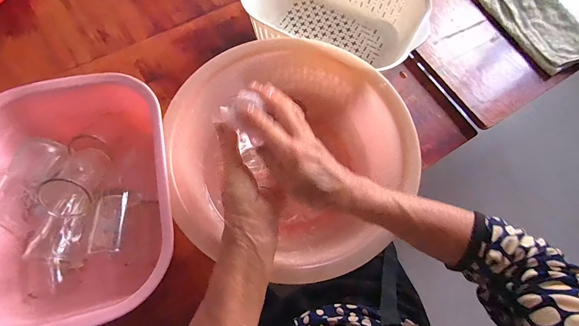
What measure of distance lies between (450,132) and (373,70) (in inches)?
8.04

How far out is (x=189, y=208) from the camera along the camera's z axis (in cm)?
37.2

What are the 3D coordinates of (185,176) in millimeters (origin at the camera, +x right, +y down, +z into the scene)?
(-139, 17, 408)

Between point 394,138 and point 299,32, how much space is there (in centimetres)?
29.9

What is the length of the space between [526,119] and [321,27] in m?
1.334

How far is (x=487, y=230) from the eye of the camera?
11.74 inches

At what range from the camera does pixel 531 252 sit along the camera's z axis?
0.936ft

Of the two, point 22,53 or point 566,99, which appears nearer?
point 22,53

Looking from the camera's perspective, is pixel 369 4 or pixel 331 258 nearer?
pixel 331 258

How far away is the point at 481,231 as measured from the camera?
299 millimetres

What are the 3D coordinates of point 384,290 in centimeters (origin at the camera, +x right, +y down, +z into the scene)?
(15.0, 20.1, 48.4)

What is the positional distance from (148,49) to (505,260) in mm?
611

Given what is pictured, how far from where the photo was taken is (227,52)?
1.436ft

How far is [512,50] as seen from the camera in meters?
0.572

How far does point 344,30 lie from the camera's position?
0.596 metres

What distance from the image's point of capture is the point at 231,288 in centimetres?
27.8

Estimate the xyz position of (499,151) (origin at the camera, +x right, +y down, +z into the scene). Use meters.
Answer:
(1.028, -0.054, 1.493)

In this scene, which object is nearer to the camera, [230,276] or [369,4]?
[230,276]

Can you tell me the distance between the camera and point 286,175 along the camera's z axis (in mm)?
298

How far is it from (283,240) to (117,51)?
45.1 centimetres

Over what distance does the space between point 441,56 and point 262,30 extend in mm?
328

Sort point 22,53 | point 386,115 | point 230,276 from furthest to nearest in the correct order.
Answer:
point 22,53
point 386,115
point 230,276

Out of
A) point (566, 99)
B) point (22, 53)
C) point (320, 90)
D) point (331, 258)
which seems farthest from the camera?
point (566, 99)
